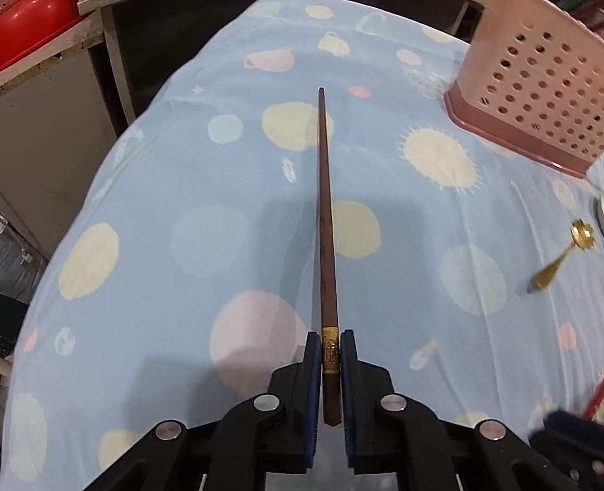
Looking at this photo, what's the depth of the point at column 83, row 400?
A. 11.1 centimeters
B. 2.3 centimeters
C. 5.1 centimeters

A

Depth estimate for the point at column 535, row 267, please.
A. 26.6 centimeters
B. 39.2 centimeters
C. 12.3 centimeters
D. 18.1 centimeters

D

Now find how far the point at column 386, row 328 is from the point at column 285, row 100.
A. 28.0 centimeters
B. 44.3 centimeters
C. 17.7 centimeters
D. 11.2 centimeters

C

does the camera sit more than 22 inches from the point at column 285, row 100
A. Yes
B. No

B

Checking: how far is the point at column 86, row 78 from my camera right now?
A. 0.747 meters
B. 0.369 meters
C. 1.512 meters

B

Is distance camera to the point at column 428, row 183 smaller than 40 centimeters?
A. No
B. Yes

B

